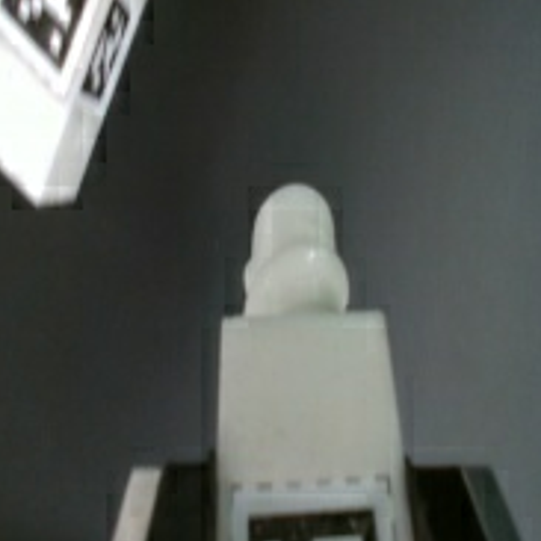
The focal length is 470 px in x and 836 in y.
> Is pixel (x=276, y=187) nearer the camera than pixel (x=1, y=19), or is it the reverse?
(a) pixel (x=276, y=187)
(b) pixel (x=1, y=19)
b
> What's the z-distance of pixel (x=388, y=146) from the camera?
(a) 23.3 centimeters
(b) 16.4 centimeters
b
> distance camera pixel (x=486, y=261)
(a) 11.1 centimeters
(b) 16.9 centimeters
b
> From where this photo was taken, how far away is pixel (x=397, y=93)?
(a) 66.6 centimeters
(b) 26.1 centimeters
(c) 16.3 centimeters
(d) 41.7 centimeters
c
